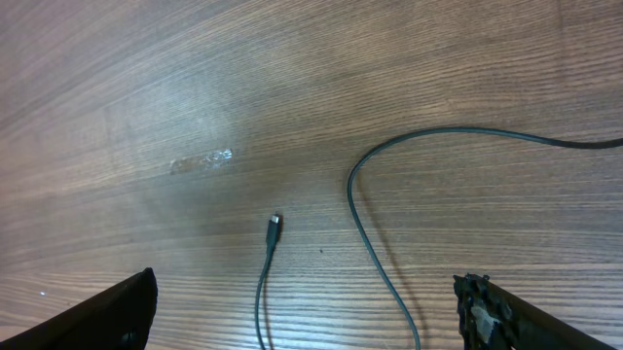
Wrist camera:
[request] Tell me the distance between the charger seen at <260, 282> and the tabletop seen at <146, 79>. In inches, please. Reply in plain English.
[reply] Straight-line distance, the charger seen at <260, 282> to the tabletop seen at <146, 79>: 10.8 inches.
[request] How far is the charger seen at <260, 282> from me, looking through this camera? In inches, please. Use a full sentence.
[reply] In this image, the depth of the charger seen at <260, 282> is roughly 12.8 inches.
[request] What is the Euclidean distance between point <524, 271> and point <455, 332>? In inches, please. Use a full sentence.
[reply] The actual distance between point <524, 271> and point <455, 332> is close to 2.9 inches.
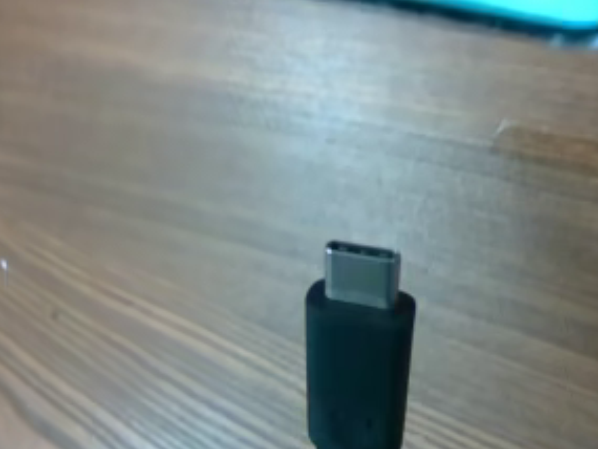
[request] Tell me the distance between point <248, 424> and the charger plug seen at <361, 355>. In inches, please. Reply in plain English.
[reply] Straight-line distance, point <248, 424> to the charger plug seen at <361, 355>: 11.8 inches.
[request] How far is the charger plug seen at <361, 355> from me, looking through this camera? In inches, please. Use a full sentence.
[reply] In this image, the depth of the charger plug seen at <361, 355> is roughly 3.2 inches.
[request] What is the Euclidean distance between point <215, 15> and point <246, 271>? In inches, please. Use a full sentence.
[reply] The actual distance between point <215, 15> and point <246, 271> is close to 6.2 inches.
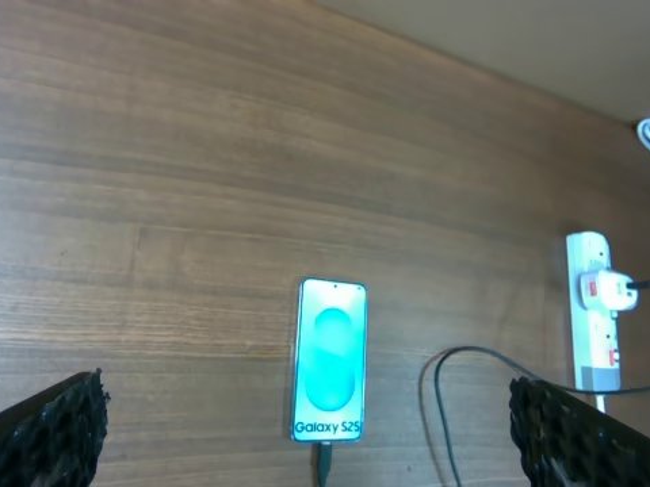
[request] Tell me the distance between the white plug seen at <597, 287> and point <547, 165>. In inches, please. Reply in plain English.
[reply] Straight-line distance, the white plug seen at <597, 287> to point <547, 165>: 7.1 inches.
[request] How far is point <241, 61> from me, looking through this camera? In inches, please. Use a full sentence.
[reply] In this image, the depth of point <241, 61> is roughly 17.3 inches.
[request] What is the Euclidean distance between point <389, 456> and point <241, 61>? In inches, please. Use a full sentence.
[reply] The actual distance between point <389, 456> and point <241, 61> is close to 16.4 inches.
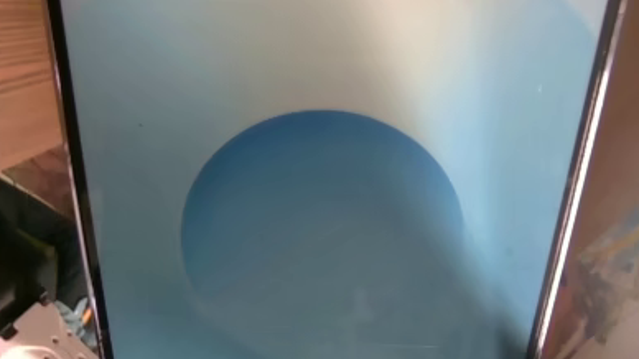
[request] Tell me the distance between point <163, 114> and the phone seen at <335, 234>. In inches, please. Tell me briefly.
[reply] Straight-line distance, point <163, 114> to the phone seen at <335, 234>: 1.1 inches.
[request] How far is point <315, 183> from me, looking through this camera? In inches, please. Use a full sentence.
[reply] In this image, the depth of point <315, 183> is roughly 2.9 inches.
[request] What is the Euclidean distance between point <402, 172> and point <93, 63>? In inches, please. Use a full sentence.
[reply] The actual distance between point <402, 172> and point <93, 63> is close to 1.7 inches.
